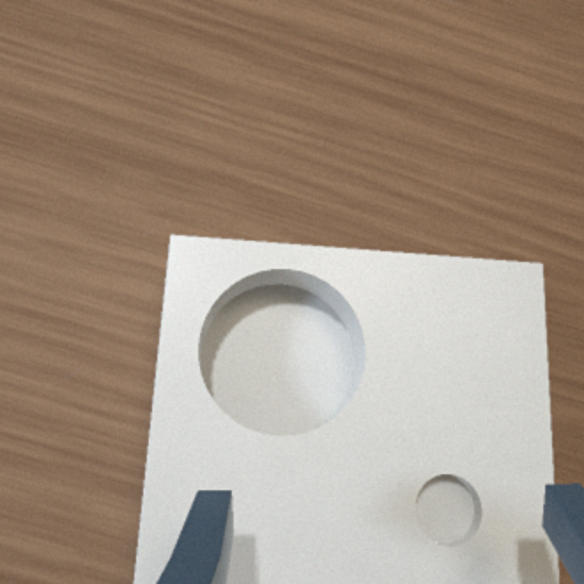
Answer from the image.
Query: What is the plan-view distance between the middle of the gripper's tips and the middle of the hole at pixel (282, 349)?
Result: About 49 mm.
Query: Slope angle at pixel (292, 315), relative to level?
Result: About 0 degrees.
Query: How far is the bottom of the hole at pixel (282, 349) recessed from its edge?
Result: About 20 mm.
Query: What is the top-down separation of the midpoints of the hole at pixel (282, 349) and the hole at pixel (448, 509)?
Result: About 69 mm.
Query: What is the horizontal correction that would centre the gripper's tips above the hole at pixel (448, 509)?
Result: About 27 mm.
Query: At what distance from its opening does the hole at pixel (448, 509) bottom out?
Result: About 7 mm.
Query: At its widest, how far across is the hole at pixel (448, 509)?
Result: About 20 mm.
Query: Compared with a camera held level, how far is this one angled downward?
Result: About 76 degrees.
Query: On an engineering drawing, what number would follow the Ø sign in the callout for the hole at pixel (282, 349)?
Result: About 52 mm.
